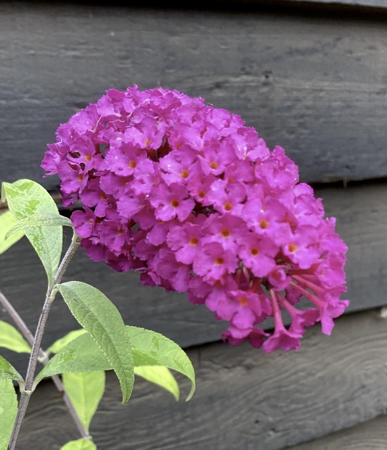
**Give the depth of the green leaf at (141, 350) relative to the camera. Measure in cm. No need to be exact.**
21cm

**Does a 4cm opening suffice to grasp the green leaf at (141, 350) across its width? (Y/N)**
Y

